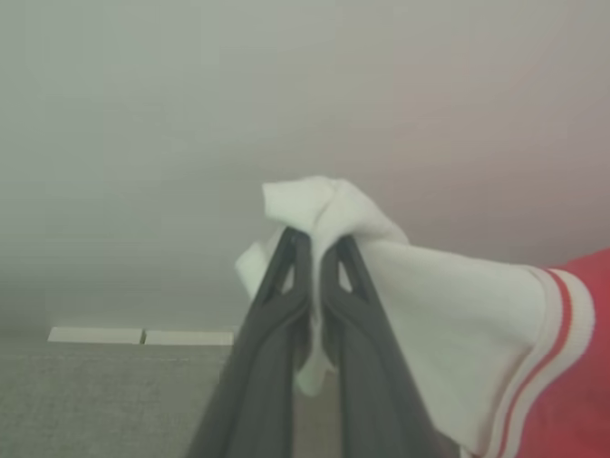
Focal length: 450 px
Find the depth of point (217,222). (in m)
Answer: 0.339
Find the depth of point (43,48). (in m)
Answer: 0.253
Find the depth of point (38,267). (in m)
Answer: 0.371
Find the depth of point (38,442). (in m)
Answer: 0.216
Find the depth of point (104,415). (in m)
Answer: 0.230
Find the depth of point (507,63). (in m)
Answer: 0.244
